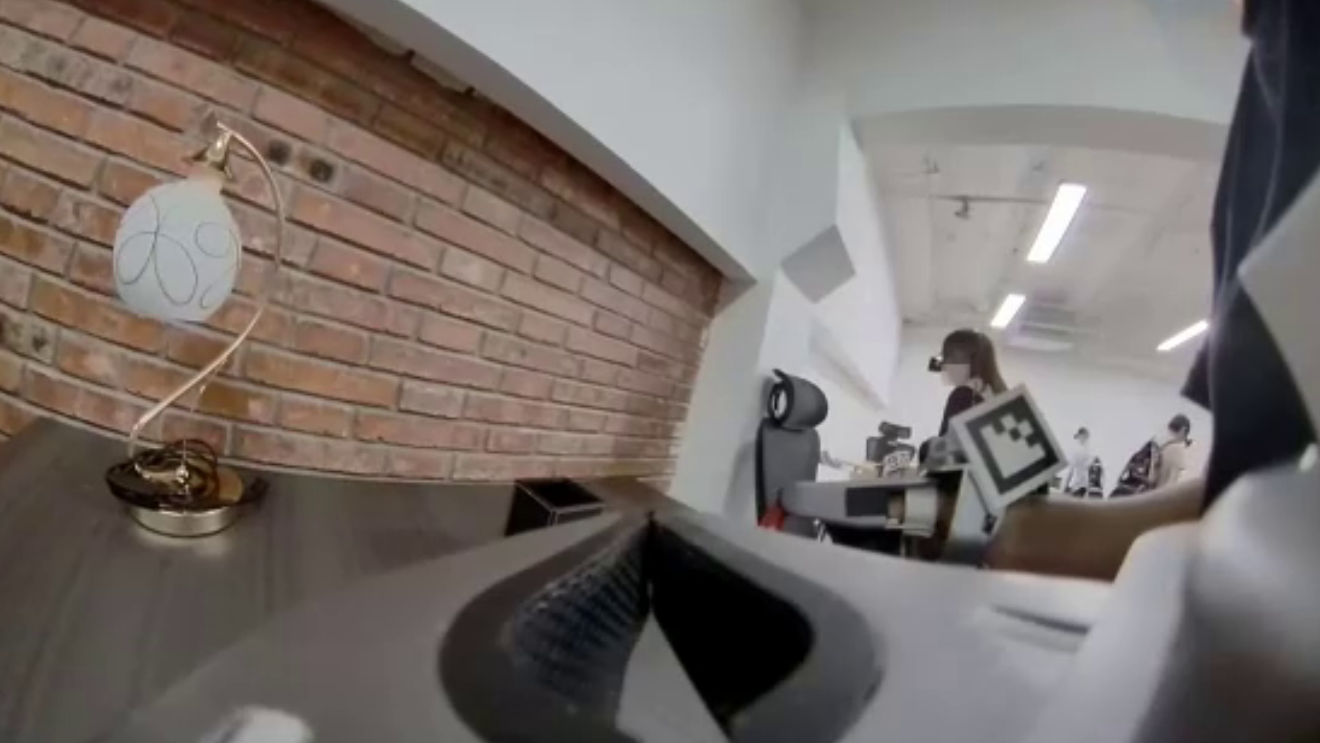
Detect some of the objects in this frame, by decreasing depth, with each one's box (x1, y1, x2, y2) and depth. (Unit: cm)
black office chair: [755, 369, 828, 538]; 97.2 cm
black box: [507, 480, 606, 536]; 39.9 cm

